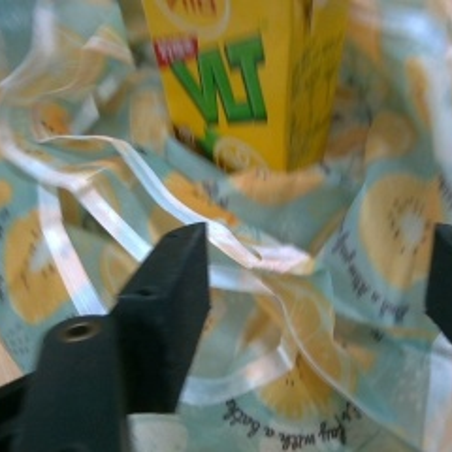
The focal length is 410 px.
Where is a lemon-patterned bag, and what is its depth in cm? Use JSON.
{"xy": [21, 121], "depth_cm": 20.3}
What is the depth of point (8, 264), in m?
0.163
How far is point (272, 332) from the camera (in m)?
0.160
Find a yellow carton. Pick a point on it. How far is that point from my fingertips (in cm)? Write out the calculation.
Where the fingertips would meet: pixel (316, 249), depth ≈ 11.2 cm
Yellow carton: pixel (249, 51), depth ≈ 13.6 cm
Forward = object depth − fingertip depth = 13.6 − 11.2 = 2.4 cm
Right of the fingertips ≈ -2.0 cm
Down from the fingertips ≈ -6.4 cm
Total distance = √(forward² + right² + down²) = √(2.4² + (-2.0)² + (-6.4)²) = 7.1 cm
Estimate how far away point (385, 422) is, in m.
0.140
